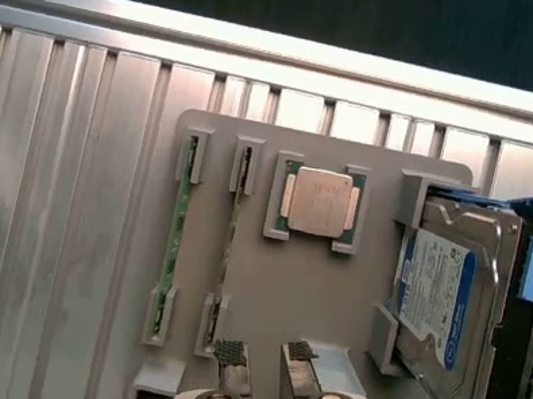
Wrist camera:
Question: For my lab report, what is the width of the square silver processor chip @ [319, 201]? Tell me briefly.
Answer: About 3.9 centimeters across.

